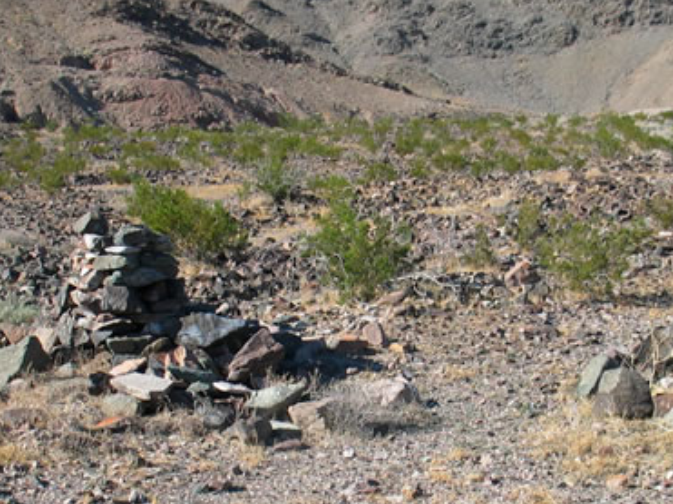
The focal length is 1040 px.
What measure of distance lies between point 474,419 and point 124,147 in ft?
79.6

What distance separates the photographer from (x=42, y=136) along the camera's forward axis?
119 feet

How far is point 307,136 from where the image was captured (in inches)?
1411

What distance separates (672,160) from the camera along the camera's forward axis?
25879 mm

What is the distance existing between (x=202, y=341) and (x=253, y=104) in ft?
137

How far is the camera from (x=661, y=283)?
505 inches

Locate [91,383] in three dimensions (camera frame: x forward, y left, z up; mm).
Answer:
(8724, 2045, -1105)

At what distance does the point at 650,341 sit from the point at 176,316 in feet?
14.6

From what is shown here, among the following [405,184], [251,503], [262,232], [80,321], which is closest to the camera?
[251,503]

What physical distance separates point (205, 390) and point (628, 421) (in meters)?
3.37

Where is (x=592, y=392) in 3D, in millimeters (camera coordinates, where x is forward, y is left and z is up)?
(8247, -2070, -1134)

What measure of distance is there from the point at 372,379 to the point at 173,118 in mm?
37056

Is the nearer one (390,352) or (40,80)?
(390,352)

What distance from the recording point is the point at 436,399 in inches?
341

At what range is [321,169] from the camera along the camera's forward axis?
25.7 metres

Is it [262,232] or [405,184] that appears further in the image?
[405,184]

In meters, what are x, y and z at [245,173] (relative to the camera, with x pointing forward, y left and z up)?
(25.27, 2.16, 1.86)

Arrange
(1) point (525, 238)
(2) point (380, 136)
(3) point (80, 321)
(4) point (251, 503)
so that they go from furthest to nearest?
1. (2) point (380, 136)
2. (1) point (525, 238)
3. (3) point (80, 321)
4. (4) point (251, 503)

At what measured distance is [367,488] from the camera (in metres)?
6.71

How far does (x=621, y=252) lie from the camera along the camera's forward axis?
40.9 feet

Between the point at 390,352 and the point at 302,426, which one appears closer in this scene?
the point at 302,426

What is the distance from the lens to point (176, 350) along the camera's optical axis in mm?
9169

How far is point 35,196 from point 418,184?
7958 mm
